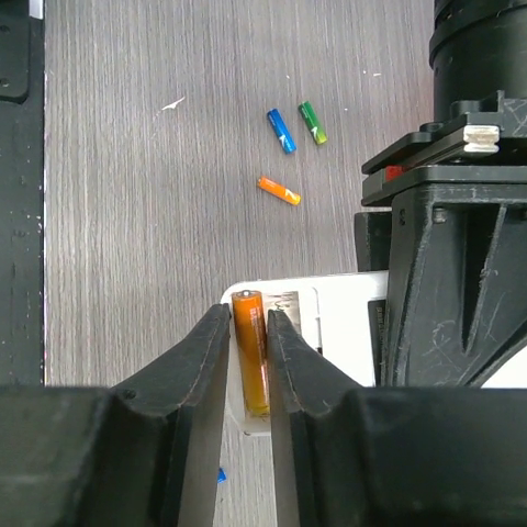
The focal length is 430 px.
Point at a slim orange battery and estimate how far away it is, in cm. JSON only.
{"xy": [248, 315], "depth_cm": 13.2}
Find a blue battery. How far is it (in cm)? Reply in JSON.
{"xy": [276, 120], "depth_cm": 39.6}
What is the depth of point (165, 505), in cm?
5.9
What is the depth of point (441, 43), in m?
0.14
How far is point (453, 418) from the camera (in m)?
0.03
